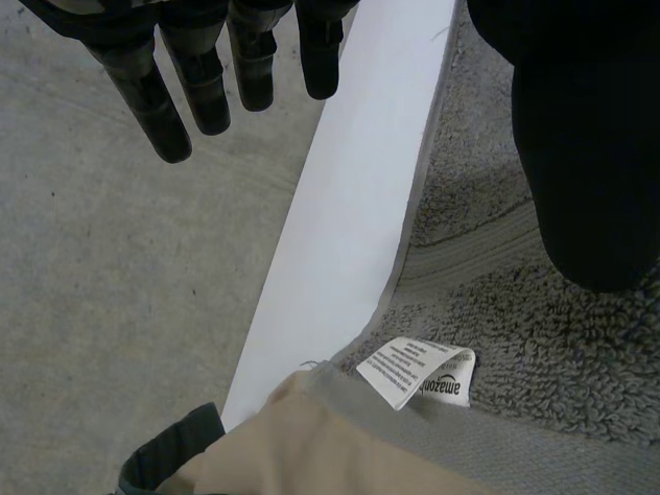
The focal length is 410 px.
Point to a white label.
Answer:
(418, 372)

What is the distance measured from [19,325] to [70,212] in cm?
16.2

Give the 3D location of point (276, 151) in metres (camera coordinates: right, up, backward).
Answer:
(-0.087, 0.155, -0.668)

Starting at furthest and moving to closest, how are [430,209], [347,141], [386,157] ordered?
[347,141], [386,157], [430,209]

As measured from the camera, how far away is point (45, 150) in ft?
1.787

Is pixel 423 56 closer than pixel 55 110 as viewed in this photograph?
Yes

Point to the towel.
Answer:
(517,339)

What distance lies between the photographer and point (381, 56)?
500 millimetres

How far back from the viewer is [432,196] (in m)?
0.288

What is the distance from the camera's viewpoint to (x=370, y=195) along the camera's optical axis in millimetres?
394

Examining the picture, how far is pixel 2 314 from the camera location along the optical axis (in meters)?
0.529

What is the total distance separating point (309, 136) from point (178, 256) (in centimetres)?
28.8

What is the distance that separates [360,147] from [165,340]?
1.318 ft

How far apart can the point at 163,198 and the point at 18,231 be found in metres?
0.185

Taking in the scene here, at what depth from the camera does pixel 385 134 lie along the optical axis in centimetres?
41.0

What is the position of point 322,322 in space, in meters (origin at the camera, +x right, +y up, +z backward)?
(-0.007, -0.072, -0.397)

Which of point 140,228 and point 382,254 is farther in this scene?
point 140,228

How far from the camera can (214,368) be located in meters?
0.633

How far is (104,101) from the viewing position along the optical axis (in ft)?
1.875
